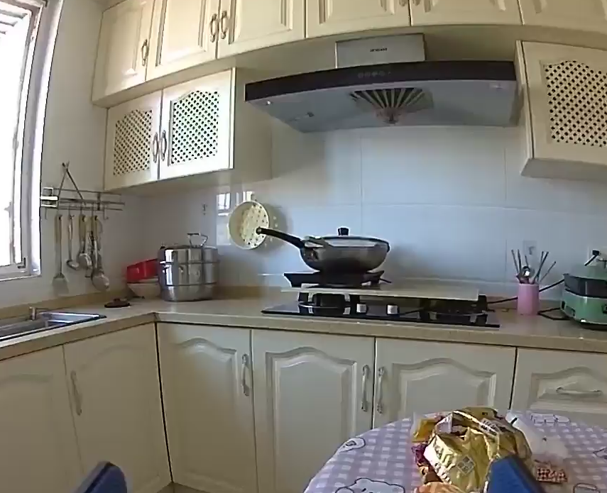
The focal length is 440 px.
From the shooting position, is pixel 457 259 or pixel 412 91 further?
pixel 457 259

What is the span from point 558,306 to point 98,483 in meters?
1.715

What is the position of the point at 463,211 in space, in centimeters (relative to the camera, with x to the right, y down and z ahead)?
(62.8, -15.6, 164.9)

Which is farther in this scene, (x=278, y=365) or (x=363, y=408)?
(x=278, y=365)

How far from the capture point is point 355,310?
54.47 inches

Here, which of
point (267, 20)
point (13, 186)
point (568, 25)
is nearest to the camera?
point (568, 25)

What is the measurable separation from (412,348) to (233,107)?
1.170 metres

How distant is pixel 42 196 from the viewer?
1.652 meters

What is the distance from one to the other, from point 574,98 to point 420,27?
1.841 feet

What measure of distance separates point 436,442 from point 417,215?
52.18 inches

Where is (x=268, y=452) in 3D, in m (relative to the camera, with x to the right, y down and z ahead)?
(-0.122, 0.683, 1.341)

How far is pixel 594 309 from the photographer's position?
1.085 meters

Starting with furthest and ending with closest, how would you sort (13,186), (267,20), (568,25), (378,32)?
(13,186)
(267,20)
(378,32)
(568,25)

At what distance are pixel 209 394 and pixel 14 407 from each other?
68.6 centimetres

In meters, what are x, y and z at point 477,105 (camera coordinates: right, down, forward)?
(0.601, -0.525, 1.411)

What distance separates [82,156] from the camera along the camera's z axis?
1867 mm

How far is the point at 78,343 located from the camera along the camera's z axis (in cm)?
116.9

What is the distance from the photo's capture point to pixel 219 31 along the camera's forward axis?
63.48 inches

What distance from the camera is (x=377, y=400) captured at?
3.937 feet

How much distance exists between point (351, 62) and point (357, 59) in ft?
0.079

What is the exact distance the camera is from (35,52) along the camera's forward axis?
1.676 meters

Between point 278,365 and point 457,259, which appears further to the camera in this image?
point 457,259

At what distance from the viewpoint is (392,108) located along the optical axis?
1.539m
